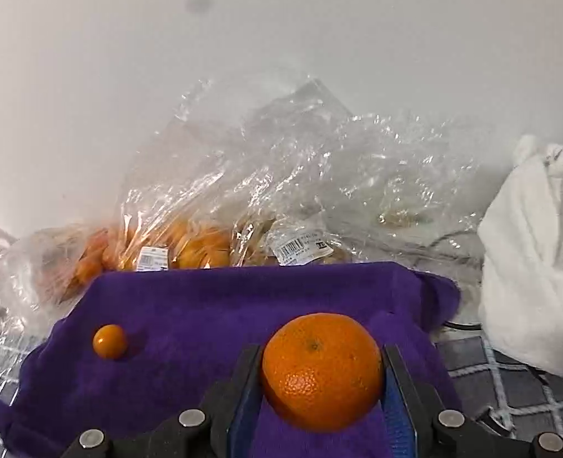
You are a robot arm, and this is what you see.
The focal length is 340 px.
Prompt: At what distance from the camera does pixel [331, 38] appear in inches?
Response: 13.3 in.

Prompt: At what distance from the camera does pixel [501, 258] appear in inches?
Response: 8.7 in.

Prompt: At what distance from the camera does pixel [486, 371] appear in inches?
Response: 7.6 in.

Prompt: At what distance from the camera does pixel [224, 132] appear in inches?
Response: 15.1 in.

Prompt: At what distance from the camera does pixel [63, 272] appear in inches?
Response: 14.9 in.

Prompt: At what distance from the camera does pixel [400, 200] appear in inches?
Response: 13.6 in.

